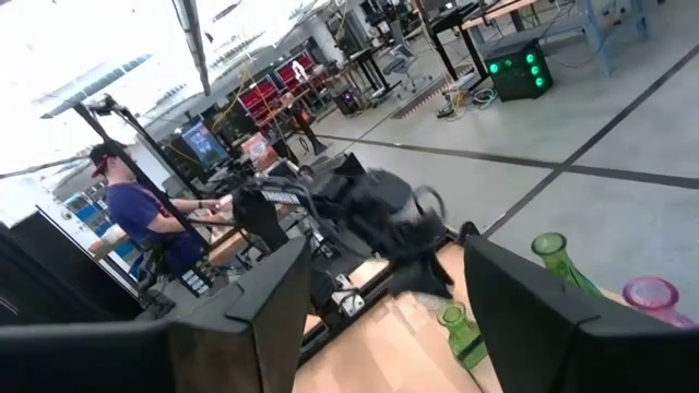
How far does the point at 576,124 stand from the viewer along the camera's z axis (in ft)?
8.090

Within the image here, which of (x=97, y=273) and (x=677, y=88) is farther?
(x=97, y=273)

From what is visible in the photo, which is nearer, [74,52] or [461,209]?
[461,209]

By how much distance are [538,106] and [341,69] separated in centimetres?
312.8

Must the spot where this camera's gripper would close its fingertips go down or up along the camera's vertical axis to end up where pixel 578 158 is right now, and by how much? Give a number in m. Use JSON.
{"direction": "up", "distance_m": 0.240}

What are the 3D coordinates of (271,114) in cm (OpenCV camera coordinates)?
(-108.4, -114.6, 503.5)

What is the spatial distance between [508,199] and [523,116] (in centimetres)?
113.4

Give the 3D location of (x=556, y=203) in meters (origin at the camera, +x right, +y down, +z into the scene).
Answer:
(1.166, 0.049, 1.970)

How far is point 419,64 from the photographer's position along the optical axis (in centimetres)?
590.2

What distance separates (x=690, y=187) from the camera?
157.7 cm

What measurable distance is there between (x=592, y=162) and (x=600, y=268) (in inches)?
33.08

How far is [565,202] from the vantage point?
6.365 feet

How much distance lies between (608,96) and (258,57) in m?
4.138

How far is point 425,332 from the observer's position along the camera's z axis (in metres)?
0.746

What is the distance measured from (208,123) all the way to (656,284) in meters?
4.912

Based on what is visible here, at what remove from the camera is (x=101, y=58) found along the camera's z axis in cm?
406.4

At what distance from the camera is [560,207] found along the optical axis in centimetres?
193.1

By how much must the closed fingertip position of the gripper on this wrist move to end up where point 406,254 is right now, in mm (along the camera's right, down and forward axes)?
(80, 73, 433)

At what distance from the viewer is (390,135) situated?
4.670 m

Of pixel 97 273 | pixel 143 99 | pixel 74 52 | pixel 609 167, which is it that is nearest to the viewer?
pixel 609 167

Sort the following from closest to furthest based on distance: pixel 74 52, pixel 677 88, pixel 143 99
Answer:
pixel 677 88
pixel 74 52
pixel 143 99

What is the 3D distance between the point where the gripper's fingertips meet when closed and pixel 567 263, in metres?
0.372

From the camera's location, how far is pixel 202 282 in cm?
216.3

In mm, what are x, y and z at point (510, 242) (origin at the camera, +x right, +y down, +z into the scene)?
(890, 263, 1933)

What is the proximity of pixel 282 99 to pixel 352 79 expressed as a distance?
119.3 cm

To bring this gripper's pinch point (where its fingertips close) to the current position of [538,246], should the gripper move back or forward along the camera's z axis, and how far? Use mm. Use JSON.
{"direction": "forward", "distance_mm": 292}
